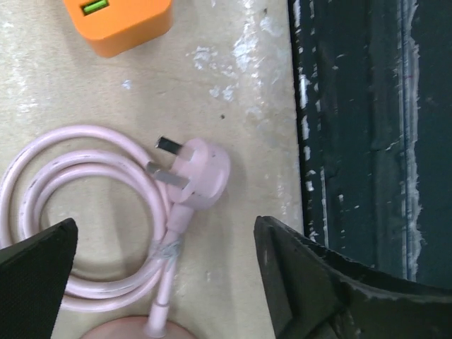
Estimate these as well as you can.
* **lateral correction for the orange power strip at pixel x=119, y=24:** Left.
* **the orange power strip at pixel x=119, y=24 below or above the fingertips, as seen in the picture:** Above.
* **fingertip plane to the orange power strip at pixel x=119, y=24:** 6 cm.
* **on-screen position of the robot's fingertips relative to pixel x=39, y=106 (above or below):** Below.
